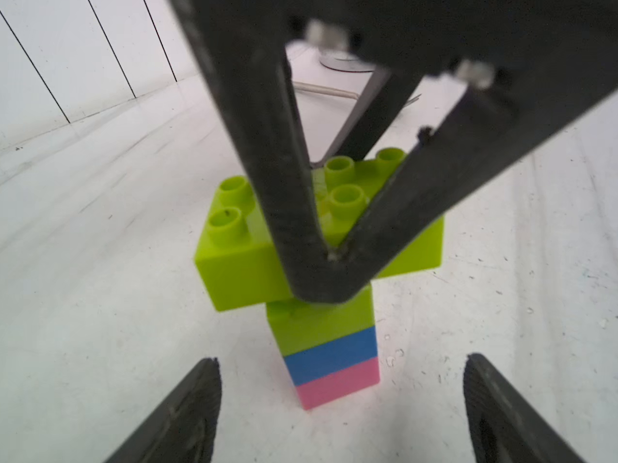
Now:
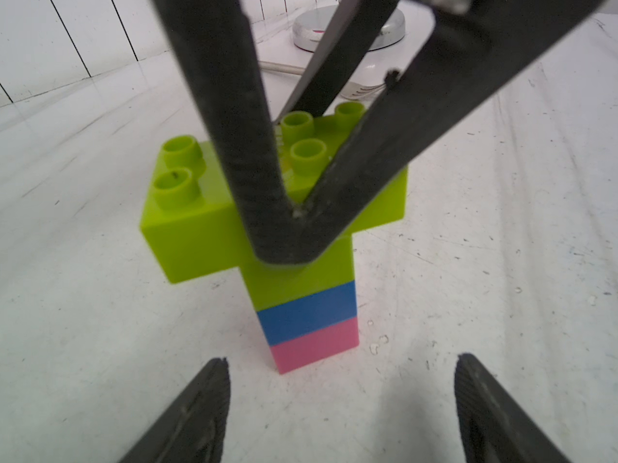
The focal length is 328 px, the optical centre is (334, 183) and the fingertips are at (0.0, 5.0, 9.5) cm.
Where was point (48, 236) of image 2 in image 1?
[104, 247]
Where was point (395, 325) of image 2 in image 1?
[410, 340]
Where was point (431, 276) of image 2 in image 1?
[446, 295]
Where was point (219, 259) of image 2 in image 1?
[260, 292]
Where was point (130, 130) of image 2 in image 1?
[172, 148]
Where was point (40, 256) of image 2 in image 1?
[98, 266]
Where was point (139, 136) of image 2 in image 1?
[180, 154]
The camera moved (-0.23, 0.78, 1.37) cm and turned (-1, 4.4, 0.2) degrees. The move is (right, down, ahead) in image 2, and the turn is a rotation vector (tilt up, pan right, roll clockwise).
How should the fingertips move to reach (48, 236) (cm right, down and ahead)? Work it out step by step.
Same point in image 1: (104, 247)
Lens distortion: small
With the camera's turn undone = (104, 247) rotated by (1, -4.4, -0.2) degrees = (65, 246)
Parallax in x = 65 - 48 = 17 px
Pixels from centre = 65 - 334 = -269 px
Depth = (focal length * move right - pixels from centre * move ahead) / parallax = (328 * (-0.23) - (-269) * 1.37) / 17 = (-75.44 - (-368.53)) / 17 = 293.09 / 17 = 17.2 cm
Right of the camera: about -15.1 cm
Down from the camera: about 2.6 cm
Offset = (right, down, depth) - fingertips = (-15.1, 2.6, 17.2) - (0.0, 5.0, 9.5) = (-15.1, -2.4, 7.7) cm
Between the fingers? no
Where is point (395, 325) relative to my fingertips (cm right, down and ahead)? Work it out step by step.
Same point in image 1: (410, 340)
Lens distortion: small
With the camera's turn undone = (410, 340) rotated by (1, -4.4, -0.2) degrees = (384, 331)
Parallax in x = 384 - 395 = -11 px
Pixels from centre = 384 - 334 = 50 px
Depth = (focal length * move right - pixels from centre * move ahead) / parallax = (328 * (-0.23) - 50 * 1.37) / (-11) = (-75.44 - 68.5) / (-11) = -143.94 / (-11) = 13.1 cm
Right of the camera: about 2.4 cm
Down from the camera: about 5.3 cm
Offset = (right, down, depth) - fingertips = (2.4, 5.3, 13.1) - (0.0, 5.0, 9.5) = (2.4, 0.3, 3.6) cm
Between the fingers? no
